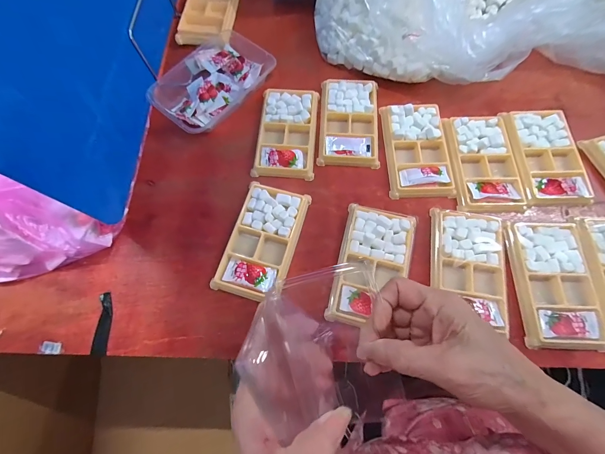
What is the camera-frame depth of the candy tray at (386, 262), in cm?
31.1
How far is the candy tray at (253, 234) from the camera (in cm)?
32.2
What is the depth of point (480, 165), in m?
0.340
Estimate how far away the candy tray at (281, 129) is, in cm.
37.0
